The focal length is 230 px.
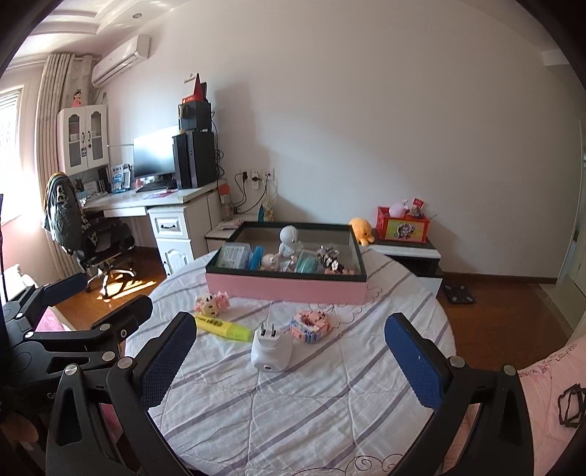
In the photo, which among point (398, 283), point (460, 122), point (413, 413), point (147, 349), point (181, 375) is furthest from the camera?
point (460, 122)

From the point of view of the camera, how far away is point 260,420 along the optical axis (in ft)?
0.62

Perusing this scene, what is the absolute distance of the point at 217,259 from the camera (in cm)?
41.9

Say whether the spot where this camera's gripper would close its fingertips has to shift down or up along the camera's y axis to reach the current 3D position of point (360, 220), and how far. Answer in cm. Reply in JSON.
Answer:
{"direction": "up", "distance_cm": 21.3}

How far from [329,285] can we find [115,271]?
2.03m

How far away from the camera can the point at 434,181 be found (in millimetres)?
1286

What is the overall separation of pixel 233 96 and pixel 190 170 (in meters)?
0.63

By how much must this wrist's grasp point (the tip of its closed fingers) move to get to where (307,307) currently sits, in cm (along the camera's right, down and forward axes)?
(3.0, 5.7, 23.8)

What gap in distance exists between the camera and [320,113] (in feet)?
4.15

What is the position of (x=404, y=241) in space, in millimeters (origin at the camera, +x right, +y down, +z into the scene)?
(734, -57, 1297)

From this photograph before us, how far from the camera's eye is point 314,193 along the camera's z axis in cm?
150.1

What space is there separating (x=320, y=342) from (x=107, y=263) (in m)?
2.02

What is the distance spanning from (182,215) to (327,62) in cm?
134.7

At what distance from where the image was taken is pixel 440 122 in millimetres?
1098

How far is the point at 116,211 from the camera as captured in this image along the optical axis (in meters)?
1.23

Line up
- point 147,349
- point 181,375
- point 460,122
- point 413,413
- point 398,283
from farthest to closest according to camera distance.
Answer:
point 460,122
point 398,283
point 181,375
point 413,413
point 147,349

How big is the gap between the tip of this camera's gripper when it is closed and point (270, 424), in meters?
0.16

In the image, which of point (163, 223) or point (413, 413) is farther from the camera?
point (163, 223)

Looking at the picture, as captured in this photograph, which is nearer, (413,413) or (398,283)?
(413,413)

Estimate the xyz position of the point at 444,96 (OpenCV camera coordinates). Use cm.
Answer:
(107.7, -107.1, 100.3)

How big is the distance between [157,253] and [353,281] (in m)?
2.23

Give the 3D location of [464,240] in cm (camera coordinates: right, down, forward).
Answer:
(139.3, -8.6, 139.2)

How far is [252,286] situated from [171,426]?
257 mm

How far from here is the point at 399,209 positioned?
1272 mm

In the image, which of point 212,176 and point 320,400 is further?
point 212,176

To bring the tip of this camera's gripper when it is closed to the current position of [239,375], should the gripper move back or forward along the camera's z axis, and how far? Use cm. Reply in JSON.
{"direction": "forward", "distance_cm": 11.5}

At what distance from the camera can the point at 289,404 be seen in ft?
0.69
